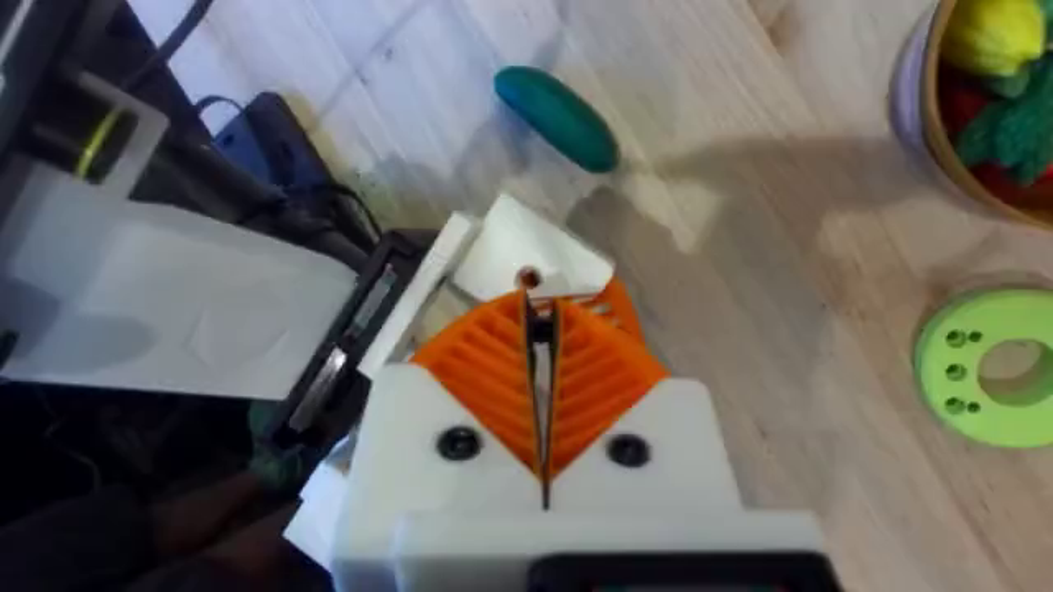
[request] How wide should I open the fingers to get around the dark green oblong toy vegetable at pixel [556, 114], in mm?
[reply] About 31 mm
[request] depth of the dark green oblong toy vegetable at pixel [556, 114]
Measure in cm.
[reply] About 35.6 cm
